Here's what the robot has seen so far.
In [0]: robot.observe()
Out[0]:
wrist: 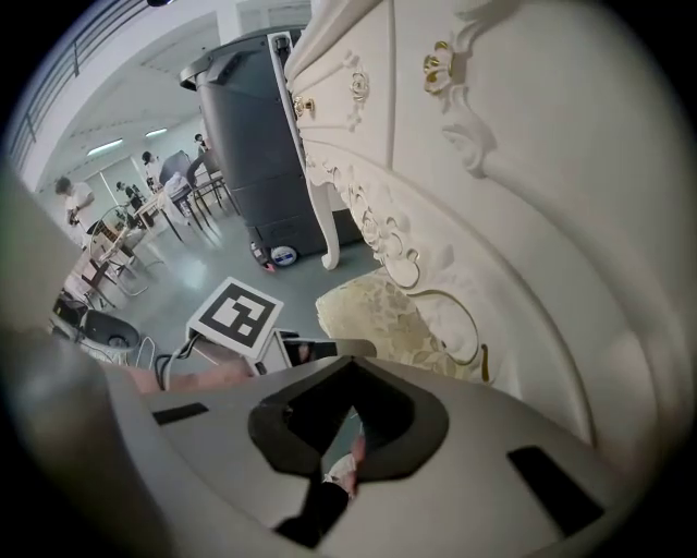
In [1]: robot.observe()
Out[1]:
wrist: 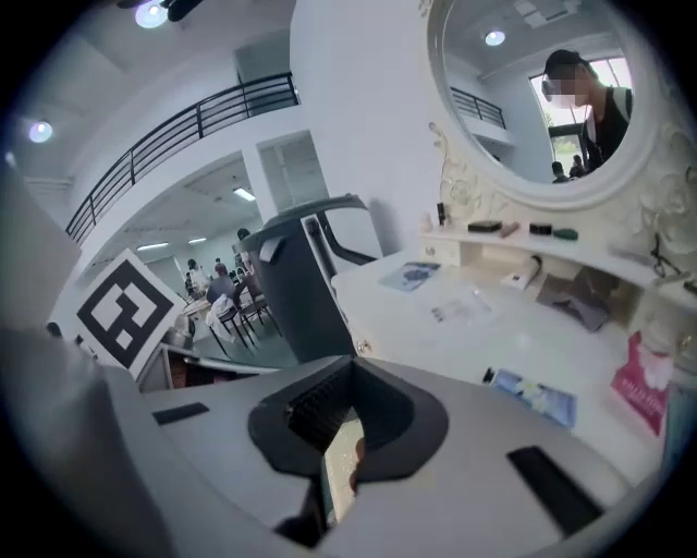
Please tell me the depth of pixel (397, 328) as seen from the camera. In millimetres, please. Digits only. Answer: 267
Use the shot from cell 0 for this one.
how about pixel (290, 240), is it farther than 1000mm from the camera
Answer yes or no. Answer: No.
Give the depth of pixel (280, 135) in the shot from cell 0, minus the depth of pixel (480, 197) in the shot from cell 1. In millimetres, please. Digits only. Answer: 122
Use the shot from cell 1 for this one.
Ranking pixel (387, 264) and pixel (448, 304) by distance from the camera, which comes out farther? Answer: pixel (387, 264)
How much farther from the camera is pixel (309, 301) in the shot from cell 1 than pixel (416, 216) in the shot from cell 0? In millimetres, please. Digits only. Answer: 674
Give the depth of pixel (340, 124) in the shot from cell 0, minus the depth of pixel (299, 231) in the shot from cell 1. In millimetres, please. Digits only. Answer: -550
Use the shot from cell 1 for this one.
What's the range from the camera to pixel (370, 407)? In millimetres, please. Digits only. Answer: 82
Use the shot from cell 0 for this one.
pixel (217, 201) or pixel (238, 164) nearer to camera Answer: pixel (238, 164)
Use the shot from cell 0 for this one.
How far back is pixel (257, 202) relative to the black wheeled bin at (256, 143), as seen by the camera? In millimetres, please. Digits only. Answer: 156
